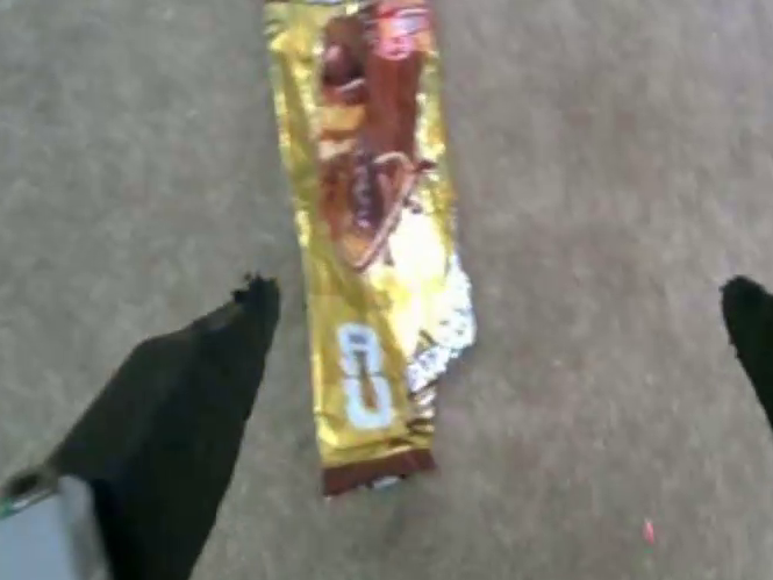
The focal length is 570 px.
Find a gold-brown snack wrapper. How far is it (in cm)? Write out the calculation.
Pixel: (348, 13)
Opposite edges: (293, 189), (449, 169)
Size in the image = √((449 - 293)² + (189 - 169)²) = 157 px
Actual size ≈ 6.8 cm
Distance = focal length · actual size / size in the image = 570 · 6.8 / 157 = 24.7 cm
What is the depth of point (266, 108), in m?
0.237
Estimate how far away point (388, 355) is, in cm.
22.3
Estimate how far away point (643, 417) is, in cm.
25.9
